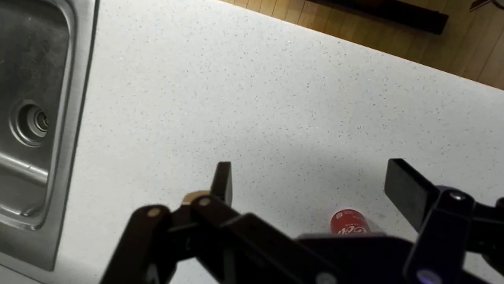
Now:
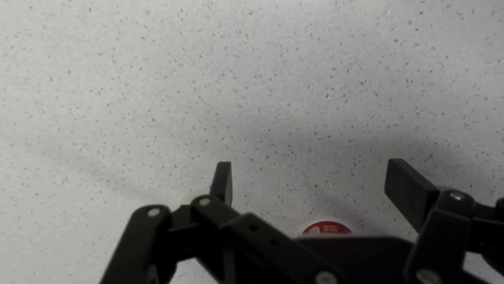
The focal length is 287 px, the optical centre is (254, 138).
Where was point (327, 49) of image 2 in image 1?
[337, 111]
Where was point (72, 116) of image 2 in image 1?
[193, 156]
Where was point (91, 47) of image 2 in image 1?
[206, 118]
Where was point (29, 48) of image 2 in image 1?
[171, 121]
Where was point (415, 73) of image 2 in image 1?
[387, 120]
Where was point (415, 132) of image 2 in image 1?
[392, 153]
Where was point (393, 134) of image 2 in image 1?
[379, 154]
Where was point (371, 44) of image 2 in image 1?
[360, 107]
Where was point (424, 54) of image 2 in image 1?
[390, 111]
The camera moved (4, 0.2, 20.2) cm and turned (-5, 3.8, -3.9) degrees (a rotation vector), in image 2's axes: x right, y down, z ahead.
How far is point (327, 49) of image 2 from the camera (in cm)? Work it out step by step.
Match in image 1: (337, 111)
Lens distortion: small
Without the rotation = (337, 111) rotated by (5, -3.8, 3.9) degrees = (320, 91)
Parallax in y = 91 - 49 = 42 px
Pixels from centre = 91 - 138 = -47 px
Depth = (focal length * move down - pixels from centre * move ahead) / parallax = (287 * 0.2 - (-47) * 20.2) / 42 = (57.4 - (-949.4)) / 42 = 1006.8 / 42 = 24.0 cm
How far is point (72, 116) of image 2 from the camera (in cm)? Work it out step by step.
Match in image 1: (193, 156)
Lens distortion: small
Without the rotation = (193, 156) rotated by (5, -3.8, 3.9) degrees = (173, 126)
Parallax in x = 173 - 72 = 101 px
Pixels from centre = 173 - 254 = -81 px
Depth = (focal length * move right - pixels from centre * move ahead) / parallax = (287 * 4 - (-81) * 20.2) / 101 = (1148 - (-1636.2)) / 101 = 2784.2 / 101 = 27.6 cm
